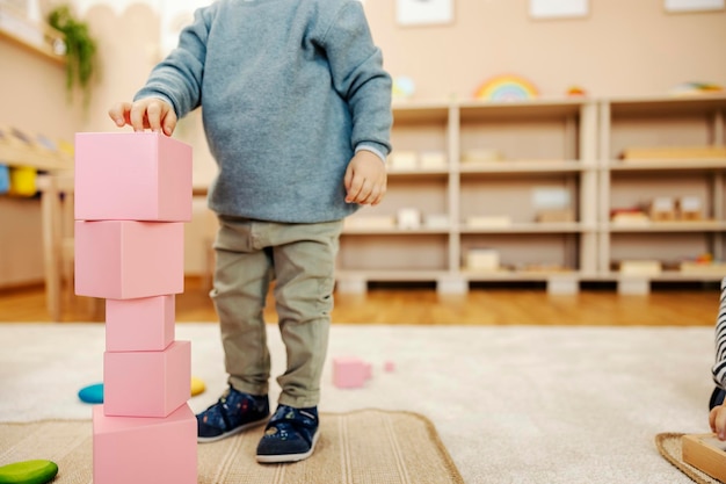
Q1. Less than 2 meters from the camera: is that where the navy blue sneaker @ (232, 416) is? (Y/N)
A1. Y

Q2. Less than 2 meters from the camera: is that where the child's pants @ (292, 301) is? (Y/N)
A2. Y

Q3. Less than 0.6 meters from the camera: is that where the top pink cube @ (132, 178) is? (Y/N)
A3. N

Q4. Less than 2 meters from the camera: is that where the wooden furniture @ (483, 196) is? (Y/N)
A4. N

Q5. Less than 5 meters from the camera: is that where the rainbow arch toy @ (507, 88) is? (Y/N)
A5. Y

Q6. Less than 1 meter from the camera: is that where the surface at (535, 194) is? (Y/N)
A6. N

